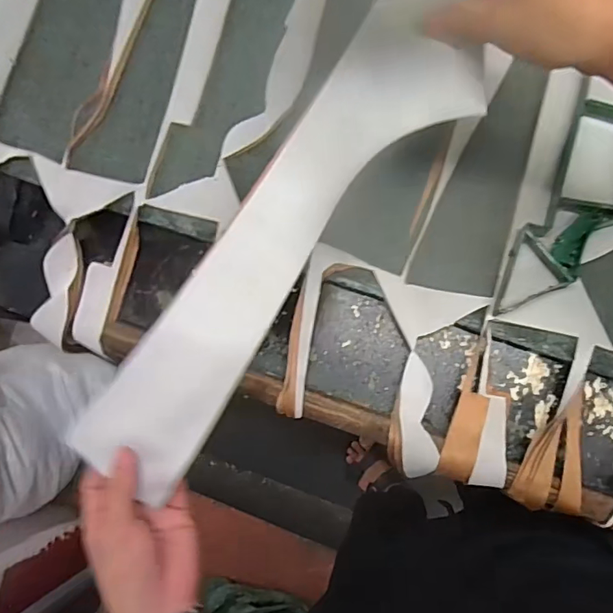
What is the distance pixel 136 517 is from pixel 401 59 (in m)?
0.397

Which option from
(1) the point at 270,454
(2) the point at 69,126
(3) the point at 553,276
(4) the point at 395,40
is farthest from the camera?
(1) the point at 270,454

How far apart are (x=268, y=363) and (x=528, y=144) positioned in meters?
0.343

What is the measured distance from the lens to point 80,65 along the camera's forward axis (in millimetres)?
570

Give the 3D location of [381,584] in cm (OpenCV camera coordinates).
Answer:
(7.8, 29.0, 49.3)

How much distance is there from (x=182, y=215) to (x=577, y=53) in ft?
1.257

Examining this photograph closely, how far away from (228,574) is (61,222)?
120.3 centimetres

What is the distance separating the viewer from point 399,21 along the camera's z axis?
0.348 metres

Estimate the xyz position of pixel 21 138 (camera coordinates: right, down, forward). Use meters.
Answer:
(-0.306, -0.179, 0.567)

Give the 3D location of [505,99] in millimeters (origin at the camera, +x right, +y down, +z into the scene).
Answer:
(201, -207, 496)

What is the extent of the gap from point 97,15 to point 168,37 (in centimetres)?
8.6

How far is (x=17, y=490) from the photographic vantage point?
1.289 metres

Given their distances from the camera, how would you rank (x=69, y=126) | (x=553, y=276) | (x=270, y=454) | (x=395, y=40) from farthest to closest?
(x=270, y=454), (x=69, y=126), (x=553, y=276), (x=395, y=40)

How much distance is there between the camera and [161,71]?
21.91 inches

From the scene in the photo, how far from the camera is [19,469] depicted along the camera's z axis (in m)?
1.286

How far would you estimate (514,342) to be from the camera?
1.555 ft

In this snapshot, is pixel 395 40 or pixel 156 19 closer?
pixel 395 40

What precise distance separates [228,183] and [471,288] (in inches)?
10.71

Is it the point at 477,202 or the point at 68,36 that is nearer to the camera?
the point at 477,202

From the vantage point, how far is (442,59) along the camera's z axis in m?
0.353

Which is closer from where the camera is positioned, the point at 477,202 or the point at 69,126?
the point at 477,202

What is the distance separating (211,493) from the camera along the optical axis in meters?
1.414

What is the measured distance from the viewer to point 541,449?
45.2cm
